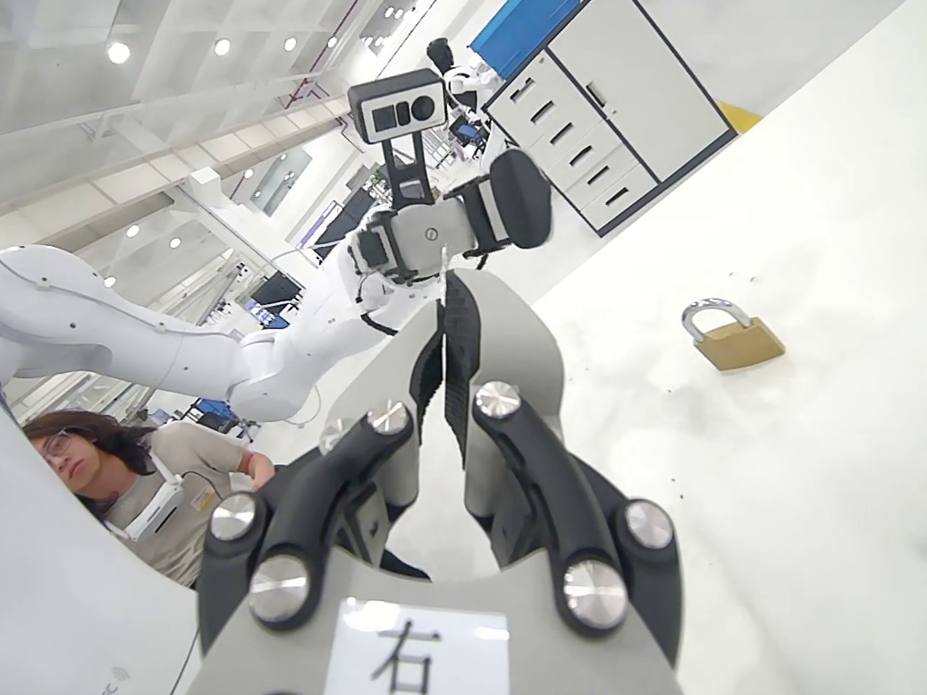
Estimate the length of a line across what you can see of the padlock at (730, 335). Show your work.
Physical size ≈ 4.1 cm
Opposite edges: (707, 359), (749, 316)
Size in pixels = sqrt((749 - 707)^2 + (359 - 316)^2) = 60 px
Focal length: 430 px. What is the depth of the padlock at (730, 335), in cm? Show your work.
Distance from the camera = focal length * physical size / size in pixels = 430 * 4.1 / 60 = 29.4 cm
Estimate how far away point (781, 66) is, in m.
1.786
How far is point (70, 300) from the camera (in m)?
0.452
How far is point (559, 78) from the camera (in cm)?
179.5
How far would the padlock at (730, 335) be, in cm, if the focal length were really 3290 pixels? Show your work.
Distance from the camera = focal length * physical size / size in pixels = 3290 * 4.1 / 60 = 224.8 cm
